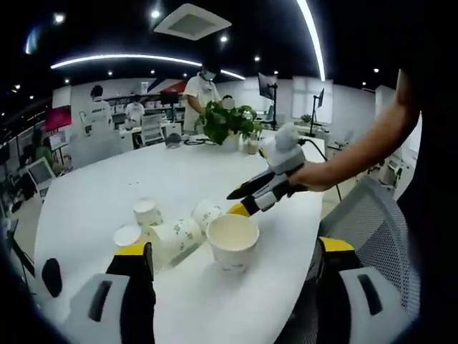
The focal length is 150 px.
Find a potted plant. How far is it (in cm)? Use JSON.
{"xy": [223, 125], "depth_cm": 78.6}
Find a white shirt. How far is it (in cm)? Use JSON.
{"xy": [134, 110], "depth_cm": 302.6}
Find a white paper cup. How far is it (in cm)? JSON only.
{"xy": [232, 236], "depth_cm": 21.1}
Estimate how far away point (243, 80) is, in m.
5.402
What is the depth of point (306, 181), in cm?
25.0
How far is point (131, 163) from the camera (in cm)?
71.6
